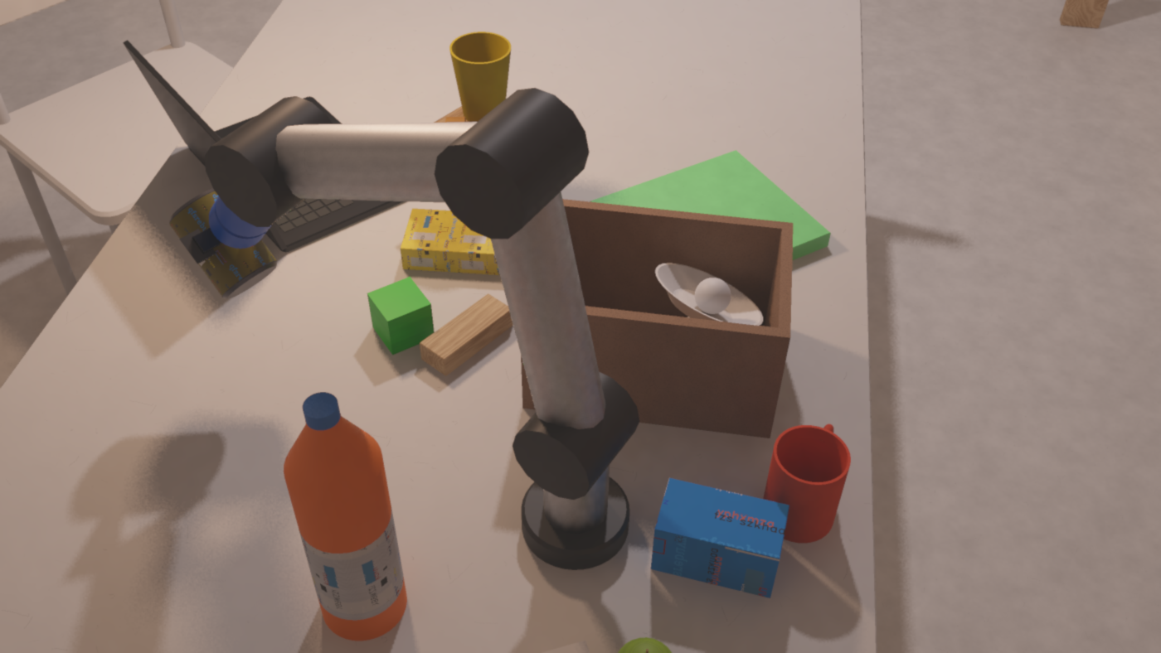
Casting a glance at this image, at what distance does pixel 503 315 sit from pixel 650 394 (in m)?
0.239

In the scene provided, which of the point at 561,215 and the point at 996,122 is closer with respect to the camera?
the point at 561,215

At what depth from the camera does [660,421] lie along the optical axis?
53.01 inches

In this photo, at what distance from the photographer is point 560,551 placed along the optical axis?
1182 mm

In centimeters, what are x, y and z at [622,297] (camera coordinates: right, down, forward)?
(5.5, -3.8, 147.1)

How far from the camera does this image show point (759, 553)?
113.4 cm

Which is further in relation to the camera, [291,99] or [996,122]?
[996,122]

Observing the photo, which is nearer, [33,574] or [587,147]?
[587,147]

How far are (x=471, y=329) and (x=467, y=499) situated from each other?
0.245 meters

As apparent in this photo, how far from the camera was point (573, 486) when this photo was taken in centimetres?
110.3

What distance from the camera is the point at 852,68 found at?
1934mm

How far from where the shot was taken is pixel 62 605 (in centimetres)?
116.5

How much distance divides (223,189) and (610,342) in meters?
0.447

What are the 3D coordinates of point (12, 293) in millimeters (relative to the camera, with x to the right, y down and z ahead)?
(-1234, -71, 2437)

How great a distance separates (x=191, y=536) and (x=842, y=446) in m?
0.713

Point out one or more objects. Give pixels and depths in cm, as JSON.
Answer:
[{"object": "block", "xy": [466, 334], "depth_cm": 141.4}, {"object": "plate", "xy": [684, 296], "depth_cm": 135.0}]

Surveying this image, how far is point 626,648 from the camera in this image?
108.3 cm

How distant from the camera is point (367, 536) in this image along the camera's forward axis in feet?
3.380
